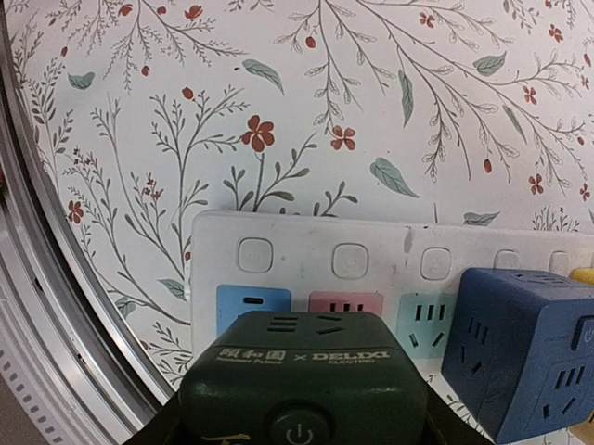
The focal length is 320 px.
The estimated depth of the metal table rail at x=56, y=352 from the camera is 17.2cm.
From the camera's viewpoint, the farther of the dark green cube plug at x=306, y=375 and the blue cube at x=520, y=348 is the blue cube.
The camera is separated from the white power strip at x=371, y=236 by 13.7cm.
From the look of it, pixel x=497, y=143 is 16.6cm from the camera.
The distance from the camera to pixel x=73, y=120 is 16.8cm.
Looking through the camera, pixel x=463, y=268 is about 13.8cm away.
Taking depth into account, the white power strip at x=371, y=236 and the dark green cube plug at x=306, y=375 are 8.9cm apart.
